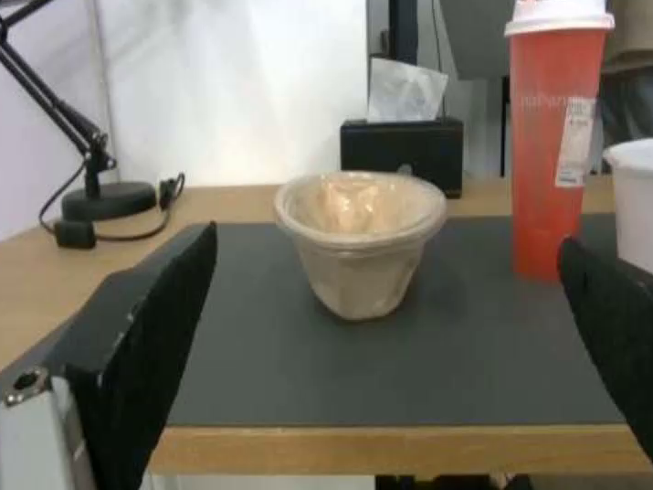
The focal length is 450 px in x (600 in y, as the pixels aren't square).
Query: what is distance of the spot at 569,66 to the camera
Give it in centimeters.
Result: 36.7 centimeters
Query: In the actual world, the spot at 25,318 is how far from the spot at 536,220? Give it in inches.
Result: 18.9 inches
